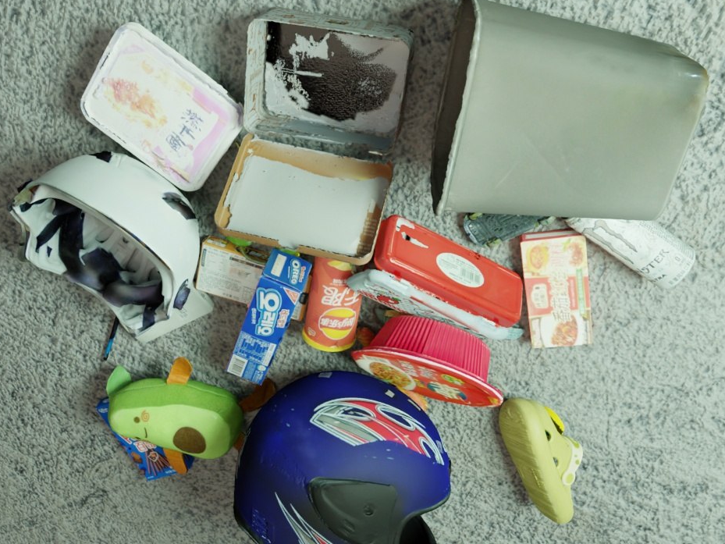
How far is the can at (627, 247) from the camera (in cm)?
81.5
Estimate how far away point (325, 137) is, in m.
0.73
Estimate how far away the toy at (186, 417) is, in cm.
104.4
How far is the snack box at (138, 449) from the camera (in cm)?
112.4
